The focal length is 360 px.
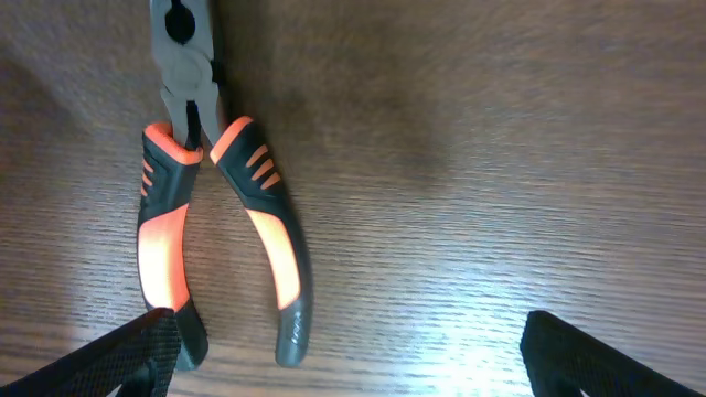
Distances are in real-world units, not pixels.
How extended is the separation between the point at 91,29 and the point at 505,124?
148mm

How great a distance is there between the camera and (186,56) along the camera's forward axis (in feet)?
0.354

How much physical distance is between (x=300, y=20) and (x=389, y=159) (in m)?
0.056

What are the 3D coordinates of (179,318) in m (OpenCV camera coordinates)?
(-0.062, 0.044, 0.129)

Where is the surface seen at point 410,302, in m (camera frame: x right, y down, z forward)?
(0.024, 0.042, 0.142)

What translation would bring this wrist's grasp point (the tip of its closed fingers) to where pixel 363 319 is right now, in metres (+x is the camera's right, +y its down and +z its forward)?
(0.006, 0.014, 0.050)

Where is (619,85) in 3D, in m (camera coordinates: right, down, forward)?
(0.093, -0.039, 0.122)

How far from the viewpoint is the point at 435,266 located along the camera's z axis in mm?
138

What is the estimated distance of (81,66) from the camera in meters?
0.124

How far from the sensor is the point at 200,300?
0.144 metres

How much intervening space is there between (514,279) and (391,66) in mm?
93

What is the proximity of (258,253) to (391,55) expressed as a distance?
0.286 ft

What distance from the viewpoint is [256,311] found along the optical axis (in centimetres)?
14.5

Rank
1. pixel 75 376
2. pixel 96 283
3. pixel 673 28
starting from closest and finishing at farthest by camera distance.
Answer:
pixel 75 376, pixel 673 28, pixel 96 283

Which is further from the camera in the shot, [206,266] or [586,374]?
[206,266]

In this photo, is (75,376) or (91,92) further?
(91,92)

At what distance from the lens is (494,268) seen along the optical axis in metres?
0.138

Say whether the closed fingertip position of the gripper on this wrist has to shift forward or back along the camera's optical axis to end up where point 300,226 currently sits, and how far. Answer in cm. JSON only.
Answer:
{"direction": "forward", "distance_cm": 4.1}

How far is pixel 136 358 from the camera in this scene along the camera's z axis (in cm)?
7.7

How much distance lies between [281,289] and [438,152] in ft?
0.240

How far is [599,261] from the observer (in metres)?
0.137

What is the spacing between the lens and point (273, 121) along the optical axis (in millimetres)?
127

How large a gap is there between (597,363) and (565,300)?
0.275 feet

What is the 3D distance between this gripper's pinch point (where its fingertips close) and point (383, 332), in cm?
5.6

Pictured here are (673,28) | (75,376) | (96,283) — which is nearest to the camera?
(75,376)

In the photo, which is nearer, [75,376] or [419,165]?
[75,376]

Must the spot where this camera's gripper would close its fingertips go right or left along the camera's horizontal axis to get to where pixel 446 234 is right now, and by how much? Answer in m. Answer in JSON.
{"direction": "right", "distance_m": 0.037}
